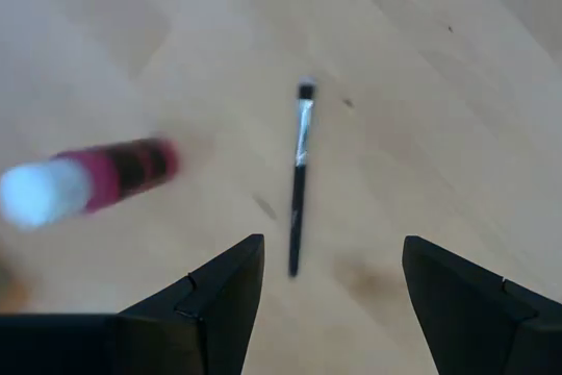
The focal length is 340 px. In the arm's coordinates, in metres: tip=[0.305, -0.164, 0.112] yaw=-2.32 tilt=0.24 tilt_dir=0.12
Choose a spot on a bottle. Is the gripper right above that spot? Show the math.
Bottle: pixel (68, 185)
Spot straight below the gripper: (350, 186)
Offset right in the picture: about -0.121 m
Offset up in the picture: about 0.013 m
Picture right, in the arm's axes = (cos(yaw), sin(yaw)) = (cos(-2.32), sin(-2.32)) = (-0.681, -0.732)
Picture up, in the arm's axes = (-sin(yaw), cos(yaw)) = (0.732, -0.681)
Move = offset right * picture right + offset up * picture up = -0.121 * (-0.681, -0.732) + 0.013 * (0.732, -0.681) = (0.092, 0.080) m
Target = tip + move = (0.305, -0.164) + (0.092, 0.080) = (0.397, -0.084) m
Length of the move = sqrt(0.092^2 + 0.080^2) = 0.122 m
Lined up (within 0.02 m)? 0.122 >= 0.02, so no
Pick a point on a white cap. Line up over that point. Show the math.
White cap: pixel (45, 188)
Spot straight below the gripper: (350, 186)
Offset right in the picture: about -0.125 m
Offset up in the picture: about 0.013 m
Picture right, in the arm's axes = (cos(yaw), sin(yaw)) = (cos(-2.32), sin(-2.32)) = (-0.681, -0.732)
Picture up, in the arm's axes = (-sin(yaw), cos(yaw)) = (0.732, -0.681)
Move = offset right * picture right + offset up * picture up = -0.125 * (-0.681, -0.732) + 0.013 * (0.732, -0.681) = (0.095, 0.083) m
Target = tip + move = (0.305, -0.164) + (0.095, 0.083) = (0.400, -0.081) m
Length of the move = sqrt(0.095^2 + 0.083^2) = 0.126 m
Lined up before moving (within 0.02 m)? 0.126 >= 0.02, so no
